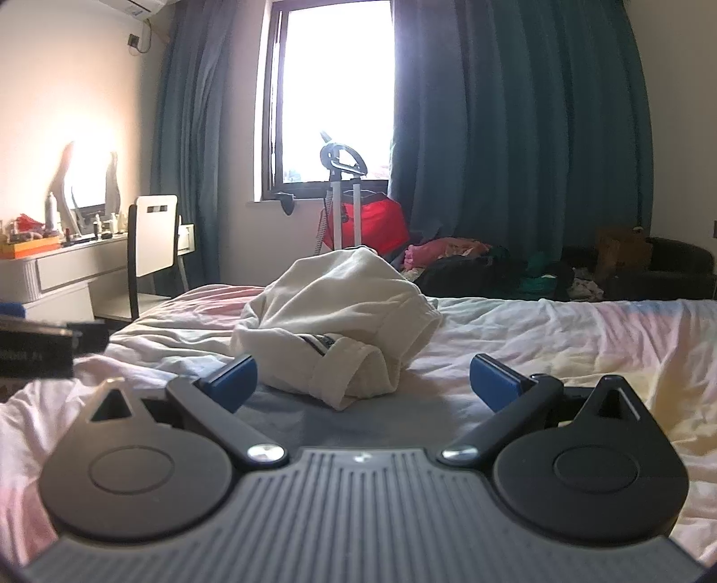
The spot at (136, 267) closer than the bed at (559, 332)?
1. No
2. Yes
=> 1
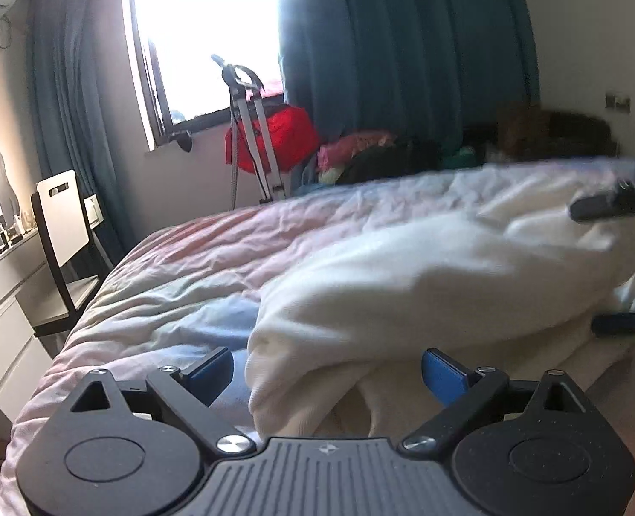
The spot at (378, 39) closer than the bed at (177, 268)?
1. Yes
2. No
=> 2
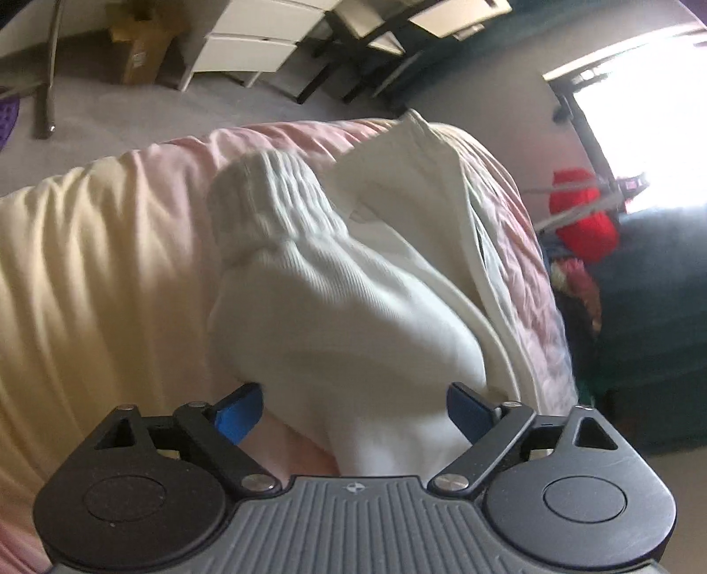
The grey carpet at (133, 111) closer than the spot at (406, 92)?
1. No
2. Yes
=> 2
